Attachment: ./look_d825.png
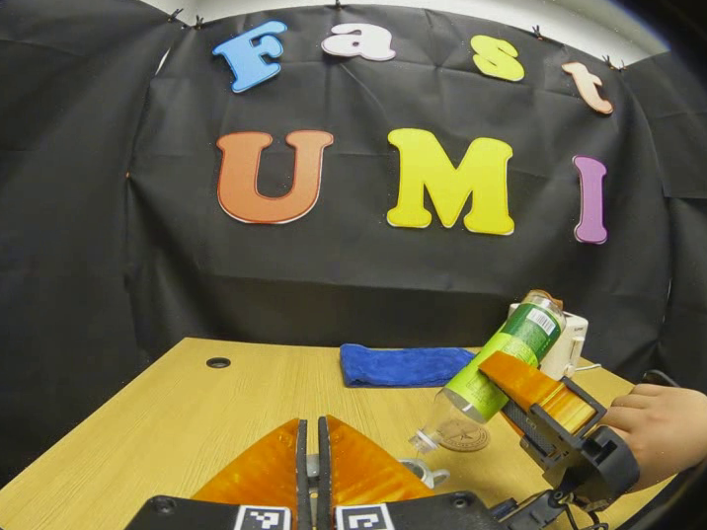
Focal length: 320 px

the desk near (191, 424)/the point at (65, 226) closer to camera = the desk near (191, 424)
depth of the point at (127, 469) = 20.7 centimeters
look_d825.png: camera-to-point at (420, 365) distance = 60.1 centimeters
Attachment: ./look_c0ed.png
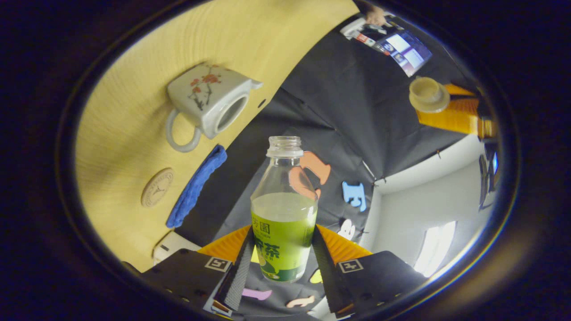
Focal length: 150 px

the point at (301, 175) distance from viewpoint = 12.4 centimeters
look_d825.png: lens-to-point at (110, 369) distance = 59.3 centimeters
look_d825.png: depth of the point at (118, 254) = 65.0 centimeters
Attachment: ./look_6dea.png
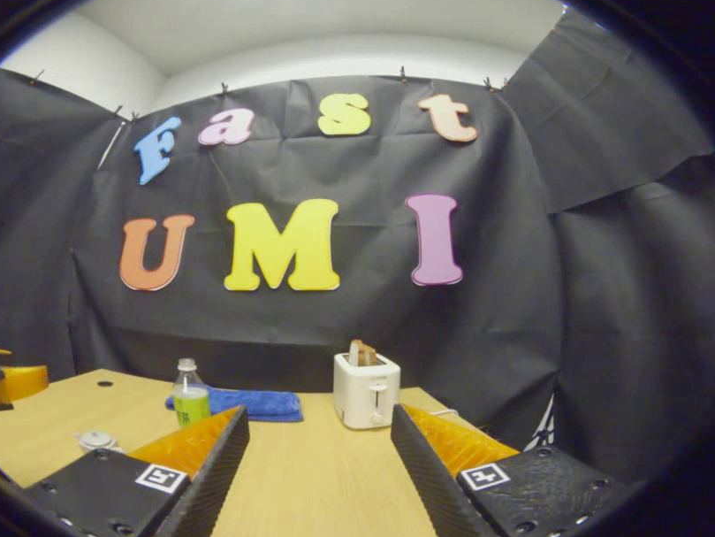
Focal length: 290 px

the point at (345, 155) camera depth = 93.8 centimeters
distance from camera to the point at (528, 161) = 85.2 centimeters
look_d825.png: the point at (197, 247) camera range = 71.1 centimeters
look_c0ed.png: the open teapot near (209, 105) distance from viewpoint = 7.9 centimeters
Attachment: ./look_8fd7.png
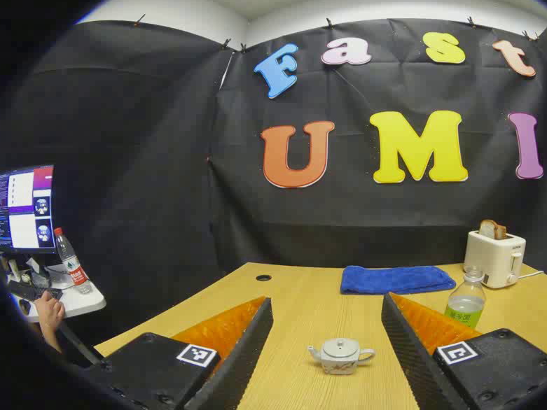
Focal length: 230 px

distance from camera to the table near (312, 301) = 50.5 centimeters
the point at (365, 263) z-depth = 68.9 centimeters
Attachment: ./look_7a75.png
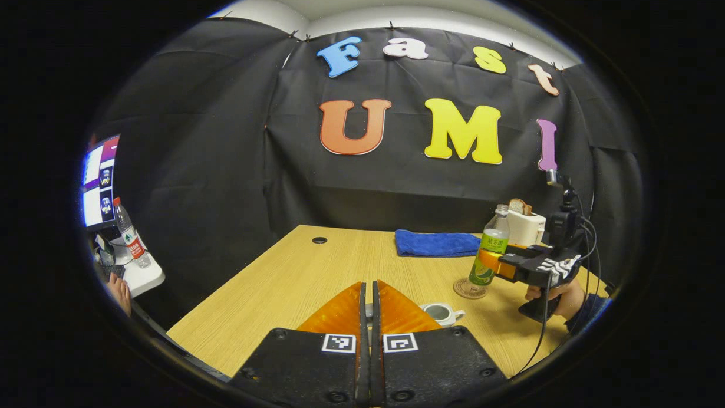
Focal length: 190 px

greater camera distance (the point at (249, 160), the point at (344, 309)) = the point at (249, 160)
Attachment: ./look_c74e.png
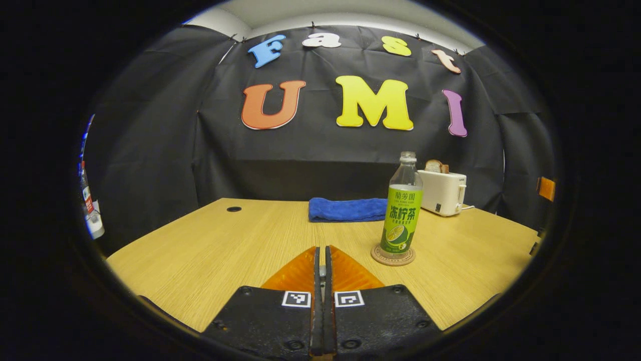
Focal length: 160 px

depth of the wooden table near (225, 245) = 25.0 centimeters
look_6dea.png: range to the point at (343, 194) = 88.9 centimeters
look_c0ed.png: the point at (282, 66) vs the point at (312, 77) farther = the point at (312, 77)
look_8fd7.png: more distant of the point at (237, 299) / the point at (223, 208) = the point at (223, 208)
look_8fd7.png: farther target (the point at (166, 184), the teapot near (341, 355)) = the point at (166, 184)
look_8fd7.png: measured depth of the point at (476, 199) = 49.1 centimeters
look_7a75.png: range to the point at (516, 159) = 55.8 centimeters
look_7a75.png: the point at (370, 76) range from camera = 66.1 centimeters
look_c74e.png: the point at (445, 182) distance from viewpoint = 38.4 centimeters
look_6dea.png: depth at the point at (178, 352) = 77.1 centimeters
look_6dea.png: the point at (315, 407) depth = 66.0 centimeters
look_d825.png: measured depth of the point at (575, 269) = 72.0 centimeters
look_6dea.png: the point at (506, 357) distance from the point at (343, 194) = 76.6 centimeters
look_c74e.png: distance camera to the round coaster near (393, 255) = 22.7 centimeters
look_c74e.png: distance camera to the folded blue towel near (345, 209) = 46.9 centimeters
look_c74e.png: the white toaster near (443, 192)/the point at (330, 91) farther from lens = the point at (330, 91)
